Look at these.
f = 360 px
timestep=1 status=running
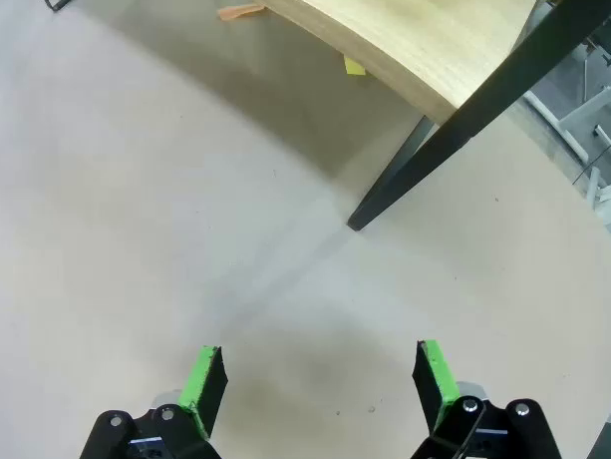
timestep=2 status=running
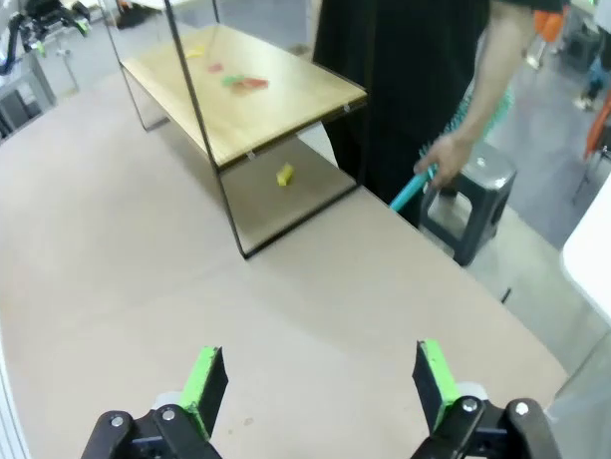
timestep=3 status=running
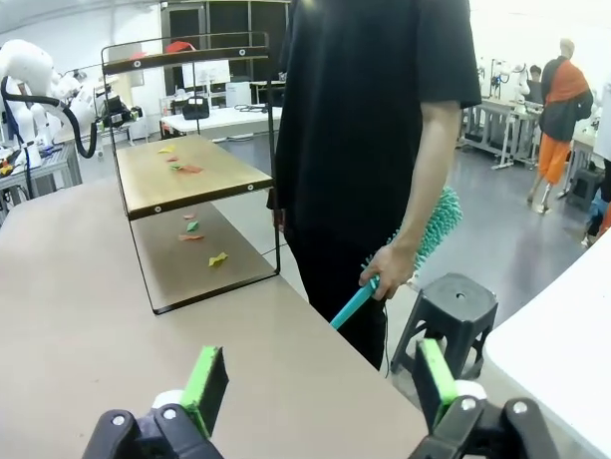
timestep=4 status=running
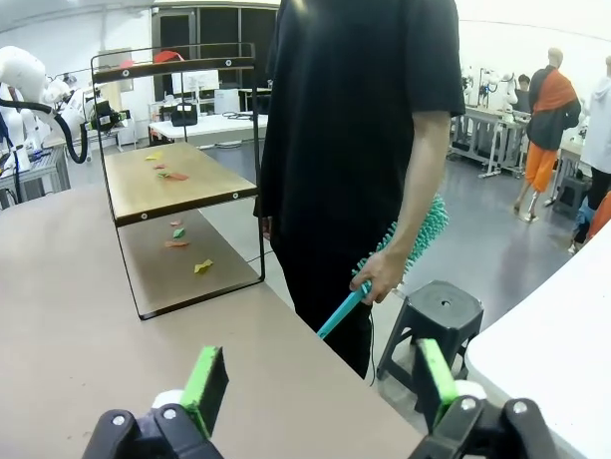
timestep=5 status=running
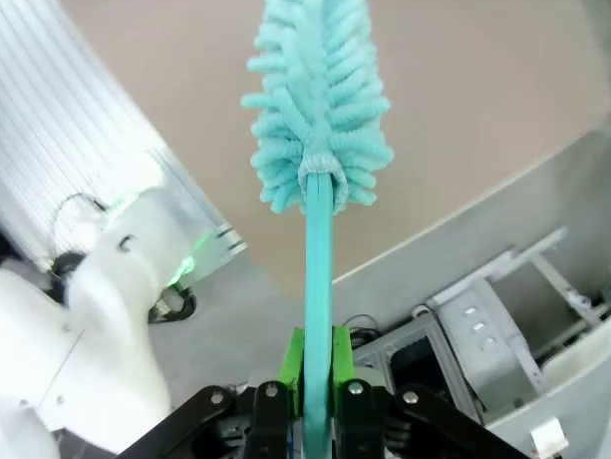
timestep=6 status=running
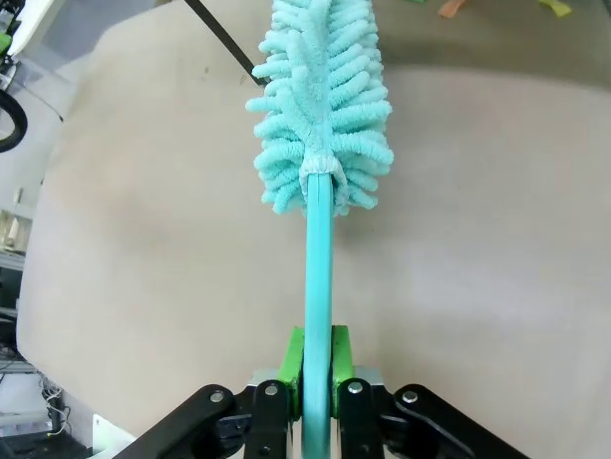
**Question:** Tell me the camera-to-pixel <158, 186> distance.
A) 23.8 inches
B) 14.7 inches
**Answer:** B

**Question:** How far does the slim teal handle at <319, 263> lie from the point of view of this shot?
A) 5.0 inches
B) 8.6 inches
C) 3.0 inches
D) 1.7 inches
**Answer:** A

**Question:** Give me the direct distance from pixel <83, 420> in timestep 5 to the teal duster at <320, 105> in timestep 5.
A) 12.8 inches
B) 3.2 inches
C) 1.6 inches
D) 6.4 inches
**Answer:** A

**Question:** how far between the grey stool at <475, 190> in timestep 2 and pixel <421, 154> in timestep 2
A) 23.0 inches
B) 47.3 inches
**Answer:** A

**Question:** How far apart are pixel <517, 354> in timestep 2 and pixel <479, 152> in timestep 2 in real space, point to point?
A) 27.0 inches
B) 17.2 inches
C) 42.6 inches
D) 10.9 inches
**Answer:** C

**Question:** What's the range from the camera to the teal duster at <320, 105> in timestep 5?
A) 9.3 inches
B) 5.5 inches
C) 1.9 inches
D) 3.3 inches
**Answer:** B

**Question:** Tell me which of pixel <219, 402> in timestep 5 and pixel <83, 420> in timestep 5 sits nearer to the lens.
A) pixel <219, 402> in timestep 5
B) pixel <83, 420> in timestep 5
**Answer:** A

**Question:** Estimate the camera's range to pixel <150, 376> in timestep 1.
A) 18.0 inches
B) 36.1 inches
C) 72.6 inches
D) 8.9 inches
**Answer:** D

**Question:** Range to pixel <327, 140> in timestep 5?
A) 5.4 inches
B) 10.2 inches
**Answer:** A

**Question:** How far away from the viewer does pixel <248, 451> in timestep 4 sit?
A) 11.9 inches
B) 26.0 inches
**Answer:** A

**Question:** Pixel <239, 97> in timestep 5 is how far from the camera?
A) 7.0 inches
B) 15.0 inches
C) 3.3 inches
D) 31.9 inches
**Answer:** B

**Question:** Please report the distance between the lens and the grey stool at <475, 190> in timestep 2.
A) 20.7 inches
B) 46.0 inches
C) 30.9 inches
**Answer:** B

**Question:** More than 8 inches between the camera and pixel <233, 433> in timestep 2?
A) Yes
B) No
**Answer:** A

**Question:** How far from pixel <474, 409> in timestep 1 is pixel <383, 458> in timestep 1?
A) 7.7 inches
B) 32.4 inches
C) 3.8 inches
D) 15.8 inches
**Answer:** A

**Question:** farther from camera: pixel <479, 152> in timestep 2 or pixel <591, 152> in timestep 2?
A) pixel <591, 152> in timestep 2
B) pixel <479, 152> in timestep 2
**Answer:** A

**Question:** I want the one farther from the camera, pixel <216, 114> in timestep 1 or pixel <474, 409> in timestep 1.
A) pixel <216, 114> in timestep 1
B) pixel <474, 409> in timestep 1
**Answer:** A

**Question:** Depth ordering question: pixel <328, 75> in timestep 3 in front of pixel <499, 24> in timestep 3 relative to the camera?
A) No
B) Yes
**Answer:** B

